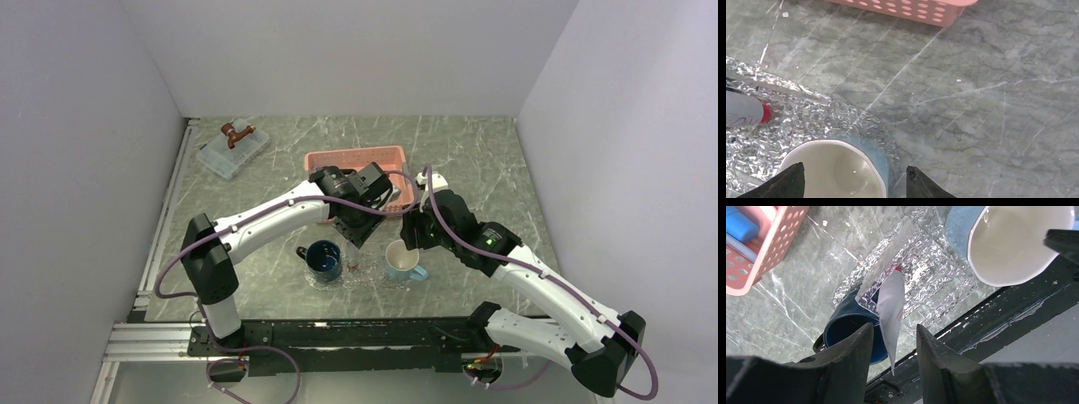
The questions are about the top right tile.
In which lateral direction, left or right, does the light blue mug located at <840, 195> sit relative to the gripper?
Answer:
Left
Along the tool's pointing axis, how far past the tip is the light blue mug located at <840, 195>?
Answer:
7.2 centimeters
